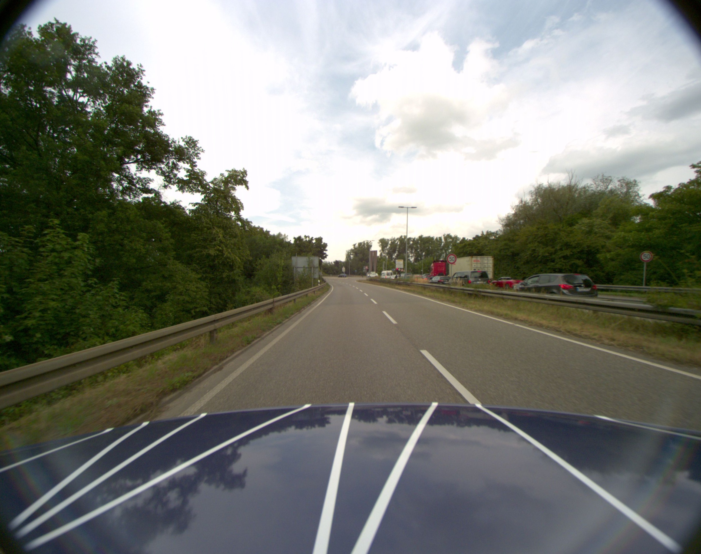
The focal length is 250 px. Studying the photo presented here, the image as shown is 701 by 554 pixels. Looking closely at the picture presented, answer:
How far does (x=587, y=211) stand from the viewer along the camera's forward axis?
39.9m

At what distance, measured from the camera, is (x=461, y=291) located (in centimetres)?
1541

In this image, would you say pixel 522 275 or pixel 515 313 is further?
pixel 522 275

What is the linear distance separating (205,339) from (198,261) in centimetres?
1712

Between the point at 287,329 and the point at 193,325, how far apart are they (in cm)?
1259

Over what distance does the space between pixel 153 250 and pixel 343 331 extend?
47.9ft

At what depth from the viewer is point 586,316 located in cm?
743

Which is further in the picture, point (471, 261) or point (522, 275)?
point (522, 275)

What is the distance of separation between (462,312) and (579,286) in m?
5.64

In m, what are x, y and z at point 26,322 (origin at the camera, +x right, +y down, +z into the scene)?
(-7.94, 1.04, 6.01)

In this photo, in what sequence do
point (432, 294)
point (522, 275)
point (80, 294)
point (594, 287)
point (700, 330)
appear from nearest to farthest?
point (700, 330), point (80, 294), point (594, 287), point (432, 294), point (522, 275)

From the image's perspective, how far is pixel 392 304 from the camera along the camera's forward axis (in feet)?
46.2

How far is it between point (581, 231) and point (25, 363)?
47.1 metres

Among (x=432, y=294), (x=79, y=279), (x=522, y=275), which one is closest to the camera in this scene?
(x=79, y=279)

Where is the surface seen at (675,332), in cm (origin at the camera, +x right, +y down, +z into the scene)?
(659, 107, 502)

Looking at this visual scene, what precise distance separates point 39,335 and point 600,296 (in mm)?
19679

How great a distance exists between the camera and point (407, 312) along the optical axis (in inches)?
434

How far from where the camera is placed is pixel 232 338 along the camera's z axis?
6.35 metres

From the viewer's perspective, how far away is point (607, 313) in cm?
638

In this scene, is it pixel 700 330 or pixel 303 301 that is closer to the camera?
pixel 700 330

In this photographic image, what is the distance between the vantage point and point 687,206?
18667 mm

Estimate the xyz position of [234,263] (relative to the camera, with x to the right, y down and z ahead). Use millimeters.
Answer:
(-9418, -1288, 19762)

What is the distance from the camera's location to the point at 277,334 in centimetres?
754
